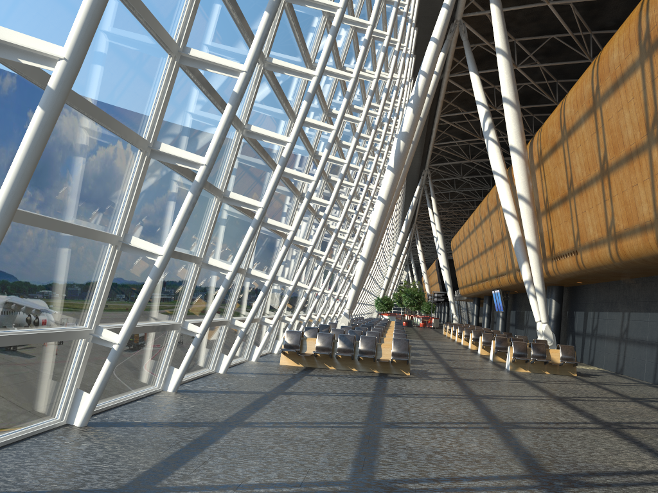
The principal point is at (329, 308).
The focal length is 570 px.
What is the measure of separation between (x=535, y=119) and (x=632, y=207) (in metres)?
36.9

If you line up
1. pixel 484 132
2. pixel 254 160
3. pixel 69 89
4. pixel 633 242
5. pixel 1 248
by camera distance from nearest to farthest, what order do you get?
pixel 69 89
pixel 1 248
pixel 254 160
pixel 633 242
pixel 484 132

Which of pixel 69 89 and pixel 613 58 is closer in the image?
pixel 69 89

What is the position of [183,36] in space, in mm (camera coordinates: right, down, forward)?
(-1638, -3054, 6377)

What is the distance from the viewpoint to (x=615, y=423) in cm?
903

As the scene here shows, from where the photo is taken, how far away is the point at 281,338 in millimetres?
18687

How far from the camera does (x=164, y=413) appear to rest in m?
7.51

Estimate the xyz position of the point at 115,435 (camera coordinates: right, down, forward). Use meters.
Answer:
(-2.35, 1.40, 6.22)

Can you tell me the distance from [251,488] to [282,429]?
231cm

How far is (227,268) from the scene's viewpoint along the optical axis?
360 inches

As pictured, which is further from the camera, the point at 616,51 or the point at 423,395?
the point at 616,51

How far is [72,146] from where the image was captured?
5237mm

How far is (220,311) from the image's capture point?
11.3 metres

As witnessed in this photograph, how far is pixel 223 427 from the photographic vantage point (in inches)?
273

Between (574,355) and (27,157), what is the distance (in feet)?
52.3

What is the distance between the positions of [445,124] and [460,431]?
42.5 m

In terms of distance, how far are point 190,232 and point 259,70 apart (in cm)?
290

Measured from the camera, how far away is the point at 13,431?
19.0ft

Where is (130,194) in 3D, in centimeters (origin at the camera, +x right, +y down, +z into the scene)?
(-227, -129, 647)

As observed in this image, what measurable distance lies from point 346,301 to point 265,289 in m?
18.9

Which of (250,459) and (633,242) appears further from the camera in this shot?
(633,242)

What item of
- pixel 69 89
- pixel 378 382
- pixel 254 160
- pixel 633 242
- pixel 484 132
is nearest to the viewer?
pixel 69 89

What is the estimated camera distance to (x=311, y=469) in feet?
17.9
